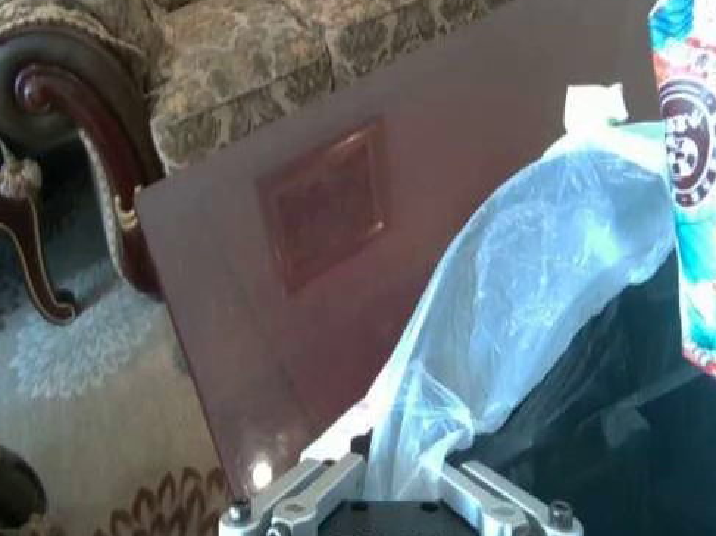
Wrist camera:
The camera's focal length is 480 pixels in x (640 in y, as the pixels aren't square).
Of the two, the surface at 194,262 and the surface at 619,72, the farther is the surface at 619,72.
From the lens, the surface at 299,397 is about 60 centimeters away.
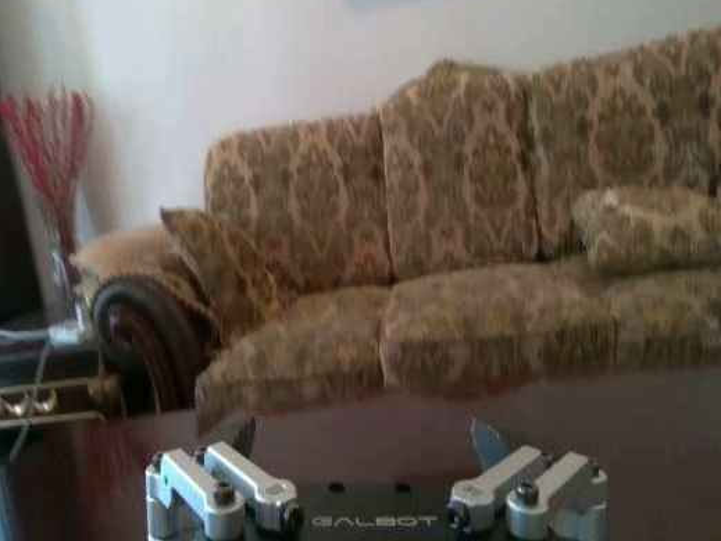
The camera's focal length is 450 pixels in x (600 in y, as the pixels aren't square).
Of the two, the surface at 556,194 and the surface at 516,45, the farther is the surface at 516,45.
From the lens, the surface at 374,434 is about 66 centimeters away.
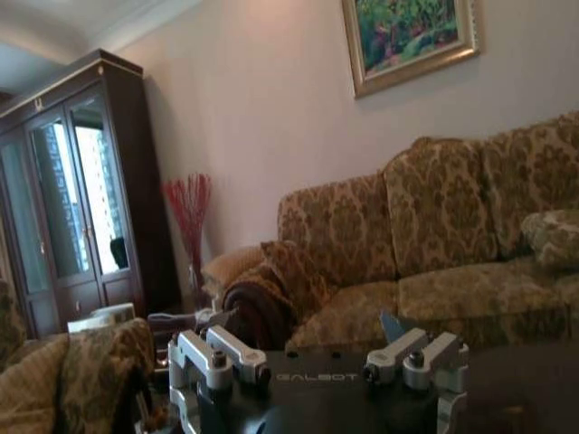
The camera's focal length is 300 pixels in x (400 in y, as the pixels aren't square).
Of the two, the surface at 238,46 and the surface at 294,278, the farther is the surface at 238,46.
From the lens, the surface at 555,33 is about 175 centimeters away.
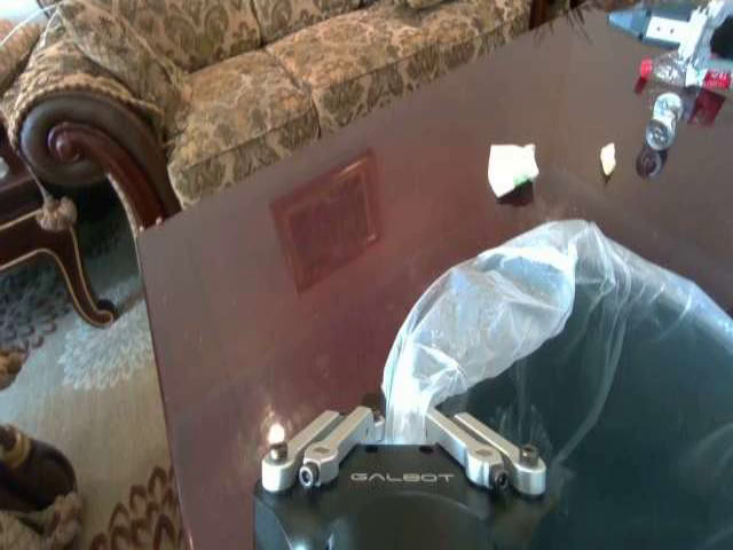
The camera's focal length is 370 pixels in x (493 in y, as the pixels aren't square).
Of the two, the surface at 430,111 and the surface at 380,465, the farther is the surface at 430,111.
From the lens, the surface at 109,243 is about 169 centimeters away.
